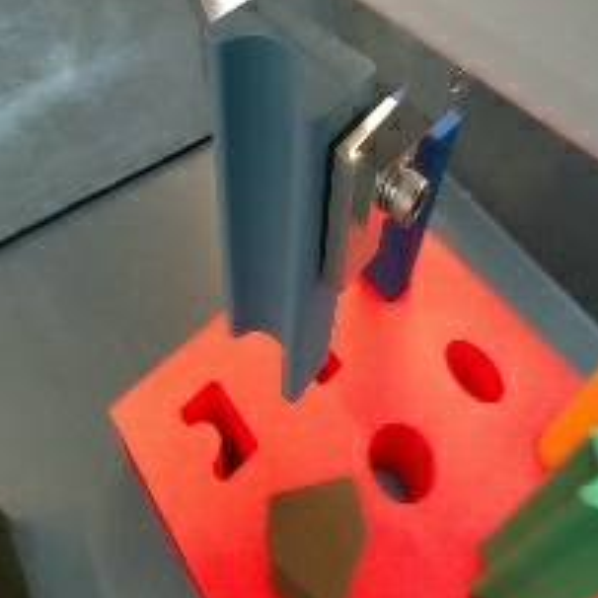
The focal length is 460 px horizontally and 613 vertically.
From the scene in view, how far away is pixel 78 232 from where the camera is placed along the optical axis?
0.377 metres

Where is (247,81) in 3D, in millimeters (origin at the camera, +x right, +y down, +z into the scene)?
(-14, -45, 126)

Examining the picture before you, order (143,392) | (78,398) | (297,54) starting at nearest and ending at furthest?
(297,54), (143,392), (78,398)

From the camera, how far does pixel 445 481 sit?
0.831ft

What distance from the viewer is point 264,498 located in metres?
0.240

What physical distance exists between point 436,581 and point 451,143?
0.165 meters

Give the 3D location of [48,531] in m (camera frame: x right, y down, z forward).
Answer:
(-0.151, 0.105, 0.269)

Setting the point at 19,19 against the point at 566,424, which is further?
the point at 19,19

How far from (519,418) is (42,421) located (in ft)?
0.987

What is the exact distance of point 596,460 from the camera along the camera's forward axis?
0.526 feet

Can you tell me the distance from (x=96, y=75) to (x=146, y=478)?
0.279 m

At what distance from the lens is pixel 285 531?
18.6 cm

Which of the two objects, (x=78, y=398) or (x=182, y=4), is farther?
(x=182, y=4)

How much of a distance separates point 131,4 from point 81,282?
0.638 feet

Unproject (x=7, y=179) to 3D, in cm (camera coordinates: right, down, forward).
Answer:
(-23.7, -7.3, 36.0)

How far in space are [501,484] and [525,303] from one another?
16.1 centimetres

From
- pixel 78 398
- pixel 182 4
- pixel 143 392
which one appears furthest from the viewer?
pixel 182 4

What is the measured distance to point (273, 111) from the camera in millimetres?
130

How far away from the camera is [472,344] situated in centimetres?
29.7

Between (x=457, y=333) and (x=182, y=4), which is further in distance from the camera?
(x=182, y=4)

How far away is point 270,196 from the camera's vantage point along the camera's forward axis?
147 mm

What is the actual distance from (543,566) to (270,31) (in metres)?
0.179

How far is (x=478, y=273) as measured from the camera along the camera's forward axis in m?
0.391
